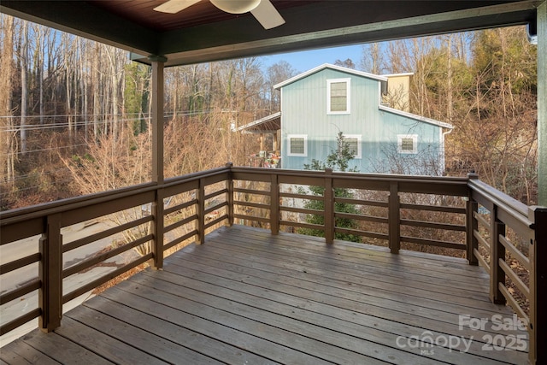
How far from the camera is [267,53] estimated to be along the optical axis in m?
3.31

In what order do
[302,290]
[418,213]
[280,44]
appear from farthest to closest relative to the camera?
1. [418,213]
2. [280,44]
3. [302,290]

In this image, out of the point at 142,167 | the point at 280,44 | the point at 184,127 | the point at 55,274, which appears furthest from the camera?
the point at 184,127

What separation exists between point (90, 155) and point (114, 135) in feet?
2.44

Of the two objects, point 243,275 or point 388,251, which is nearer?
point 243,275

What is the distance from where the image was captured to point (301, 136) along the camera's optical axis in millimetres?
8242

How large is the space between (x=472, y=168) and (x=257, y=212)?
4830mm

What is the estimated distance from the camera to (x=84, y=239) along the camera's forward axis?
2.45 metres

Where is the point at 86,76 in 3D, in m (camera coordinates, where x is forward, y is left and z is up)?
(7.68, 4.83, 2.74)

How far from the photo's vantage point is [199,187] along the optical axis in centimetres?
380

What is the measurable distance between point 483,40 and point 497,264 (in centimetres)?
584

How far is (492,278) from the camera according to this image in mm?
2418

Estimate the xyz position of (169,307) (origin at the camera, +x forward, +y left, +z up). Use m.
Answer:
(2.38, 0.83, -1.00)

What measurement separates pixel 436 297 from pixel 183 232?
5.87 metres

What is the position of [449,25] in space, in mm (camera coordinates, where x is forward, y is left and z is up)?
(2615, -1545, 1383)

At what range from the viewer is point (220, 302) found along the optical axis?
2.45 metres

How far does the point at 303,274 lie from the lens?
9.61ft

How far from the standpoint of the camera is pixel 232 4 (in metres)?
1.75

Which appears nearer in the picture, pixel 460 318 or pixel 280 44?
pixel 460 318

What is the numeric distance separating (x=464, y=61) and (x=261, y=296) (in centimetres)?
673

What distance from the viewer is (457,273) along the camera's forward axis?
2922 mm

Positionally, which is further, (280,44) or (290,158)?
(290,158)

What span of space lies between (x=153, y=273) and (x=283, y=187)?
17.7 ft
